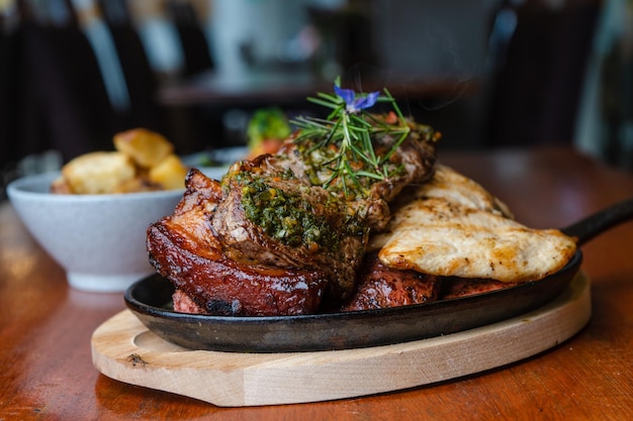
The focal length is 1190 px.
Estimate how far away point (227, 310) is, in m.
0.59
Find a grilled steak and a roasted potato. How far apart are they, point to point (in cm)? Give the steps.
Grilled steak: pixel (279, 228), depth ≈ 57.4 cm
Roasted potato: pixel (98, 173), depth ≈ 83.1 cm
Difference in the image plane ≈ 13.9 cm
Depth difference = 83.1 - 57.4 = 25.7 cm
Straight-line distance = sqrt(difference in the image plane^2 + depth difference^2) = sqrt(13.9^2 + 25.7^2) = 29.2 cm
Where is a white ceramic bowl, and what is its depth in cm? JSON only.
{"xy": [92, 229], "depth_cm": 78.2}
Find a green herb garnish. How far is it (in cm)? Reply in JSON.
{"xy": [354, 137], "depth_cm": 64.1}
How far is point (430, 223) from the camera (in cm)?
62.9
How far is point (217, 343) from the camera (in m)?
0.58
